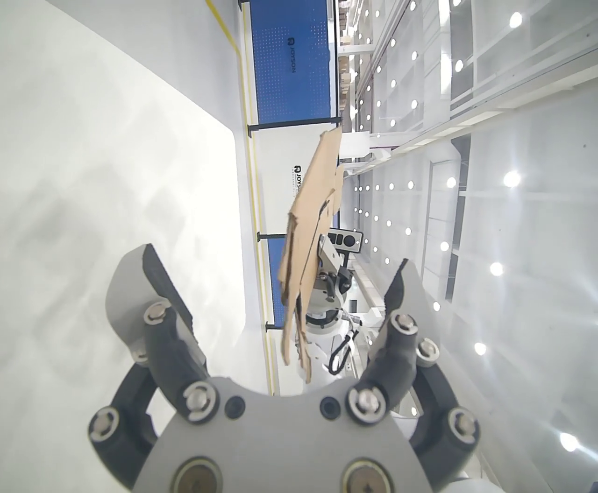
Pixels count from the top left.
From the camera, how far is the surface at (351, 61) (centimetres)? Answer in JSON.
Answer: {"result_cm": 530}
Could you tell me how far apart the surface at (463, 49) and the surface at (444, 277) really are (centimetres)? Answer in JSON.
Answer: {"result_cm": 434}
Find the difference in distance from the camera, the surface at (246, 188) versus the surface at (115, 315). I need it in centimetres. Answer in JSON.
Answer: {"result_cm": 271}
I want to know how far the surface at (258, 115) is from the camera. I need it in centimetres. Answer in JSON.
Answer: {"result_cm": 280}
